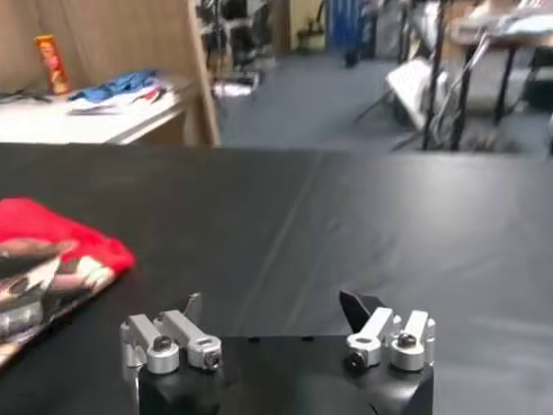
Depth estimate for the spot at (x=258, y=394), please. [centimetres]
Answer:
13.4 centimetres
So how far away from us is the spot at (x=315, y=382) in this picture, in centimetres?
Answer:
14.0 centimetres
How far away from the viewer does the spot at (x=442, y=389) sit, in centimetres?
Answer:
27.6 centimetres
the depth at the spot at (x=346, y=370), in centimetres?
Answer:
14.6 centimetres
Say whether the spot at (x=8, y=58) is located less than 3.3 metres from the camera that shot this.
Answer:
yes
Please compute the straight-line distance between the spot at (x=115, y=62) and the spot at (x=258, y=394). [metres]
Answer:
1.601 metres
